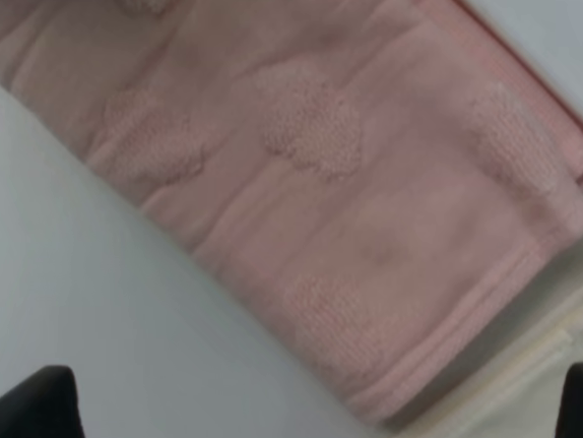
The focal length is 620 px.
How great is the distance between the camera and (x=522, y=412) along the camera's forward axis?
22.0cm

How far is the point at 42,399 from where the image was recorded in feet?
0.320

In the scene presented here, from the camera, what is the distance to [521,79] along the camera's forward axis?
20.3 centimetres

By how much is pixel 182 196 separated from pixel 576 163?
0.128m

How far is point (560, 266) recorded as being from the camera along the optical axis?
21.2 centimetres

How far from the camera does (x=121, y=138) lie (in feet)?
0.642

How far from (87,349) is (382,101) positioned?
0.137 meters

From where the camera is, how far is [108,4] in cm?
19.3

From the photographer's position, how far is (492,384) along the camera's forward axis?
0.216m

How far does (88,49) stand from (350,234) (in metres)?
0.100

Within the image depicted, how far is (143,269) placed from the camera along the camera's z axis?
0.738 ft

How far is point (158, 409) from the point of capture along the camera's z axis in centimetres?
22.9

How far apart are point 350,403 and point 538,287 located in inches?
3.05

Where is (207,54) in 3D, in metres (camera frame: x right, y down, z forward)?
(-0.026, -0.051, 0.194)

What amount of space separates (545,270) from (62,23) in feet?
0.582

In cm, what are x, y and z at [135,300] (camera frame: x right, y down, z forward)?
(-5.7, 3.0, 22.6)

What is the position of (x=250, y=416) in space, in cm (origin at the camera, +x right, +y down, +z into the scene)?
(-1.5, 7.3, 23.0)

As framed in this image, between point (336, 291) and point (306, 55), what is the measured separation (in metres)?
0.074
